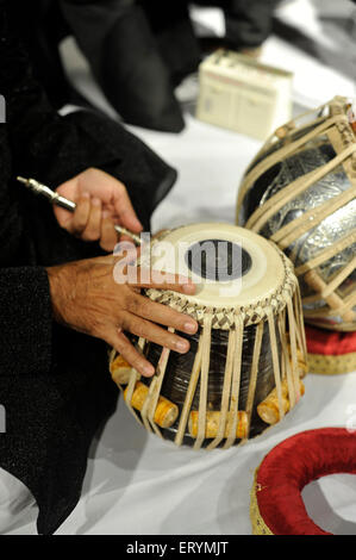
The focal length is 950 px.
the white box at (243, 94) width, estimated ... 17.6 centimeters
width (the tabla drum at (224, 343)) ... 20.8 centimeters
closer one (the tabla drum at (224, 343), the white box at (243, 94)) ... The tabla drum
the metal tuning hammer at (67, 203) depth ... 117.9 centimeters
